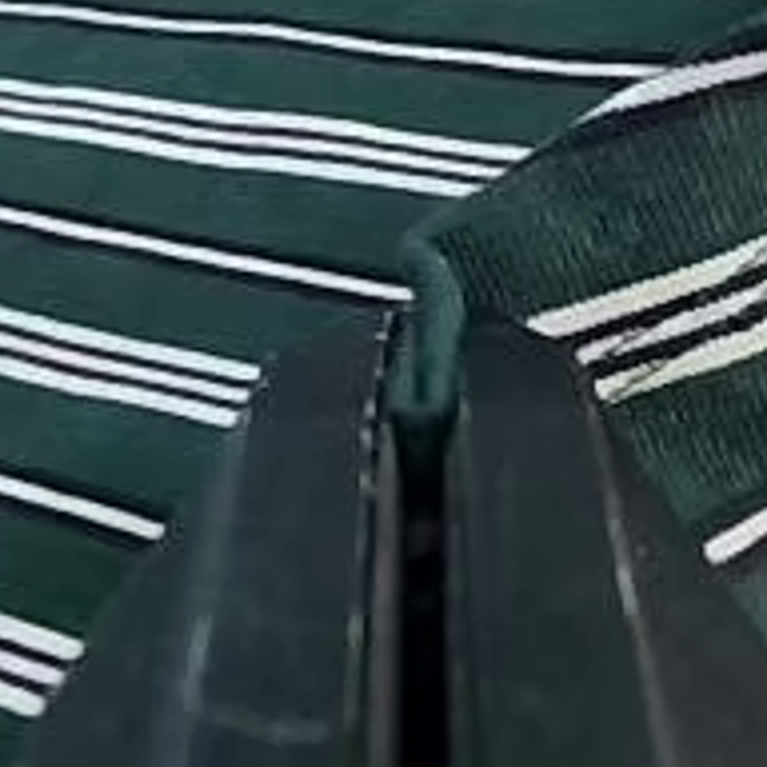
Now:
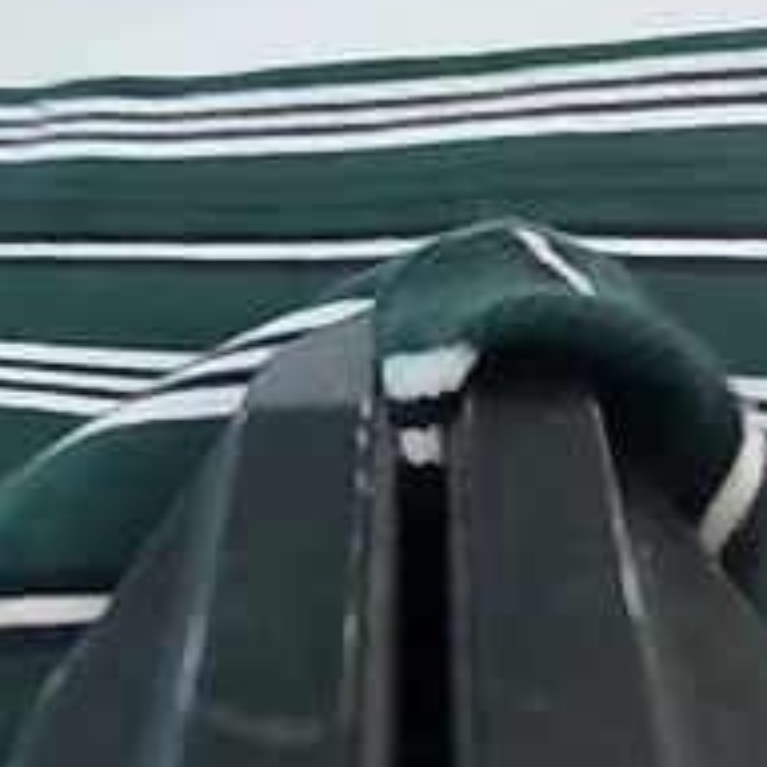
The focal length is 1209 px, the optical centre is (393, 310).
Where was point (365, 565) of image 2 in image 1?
on the gripper
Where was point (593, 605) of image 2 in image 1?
on the gripper
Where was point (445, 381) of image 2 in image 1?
on the gripper
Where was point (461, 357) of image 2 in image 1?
on the gripper
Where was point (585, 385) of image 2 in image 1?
on the gripper
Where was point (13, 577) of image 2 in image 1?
on the gripper
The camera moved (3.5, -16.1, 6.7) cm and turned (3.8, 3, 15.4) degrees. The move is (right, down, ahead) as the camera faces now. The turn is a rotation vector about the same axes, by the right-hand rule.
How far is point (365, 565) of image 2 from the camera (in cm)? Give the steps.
Match in image 1: it moves with the camera, so can't triangulate
Depth ~ 6.4 cm
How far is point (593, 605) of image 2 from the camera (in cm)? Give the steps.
Match in image 1: it moves with the camera, so can't triangulate
Depth ~ 6.2 cm
